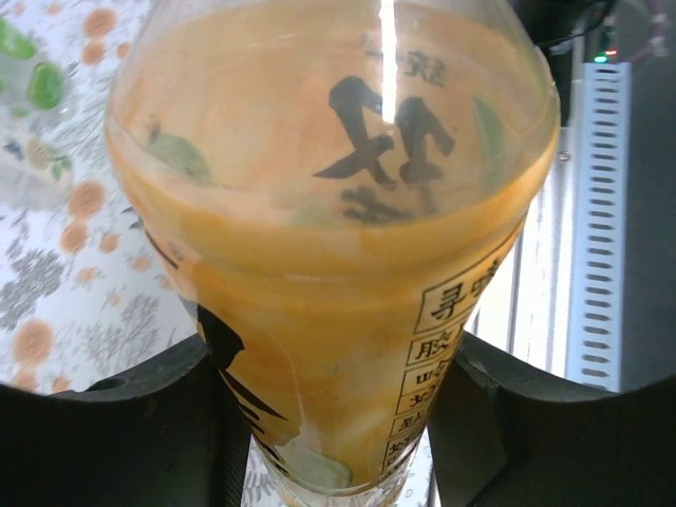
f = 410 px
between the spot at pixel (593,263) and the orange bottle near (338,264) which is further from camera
The spot at pixel (593,263).
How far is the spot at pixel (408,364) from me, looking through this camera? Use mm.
78mm.
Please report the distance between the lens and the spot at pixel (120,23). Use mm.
467mm.
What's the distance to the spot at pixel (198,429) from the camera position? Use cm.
8.3cm.
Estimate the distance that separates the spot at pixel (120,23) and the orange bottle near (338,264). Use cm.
54.2cm.
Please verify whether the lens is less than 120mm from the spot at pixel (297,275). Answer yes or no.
Yes.
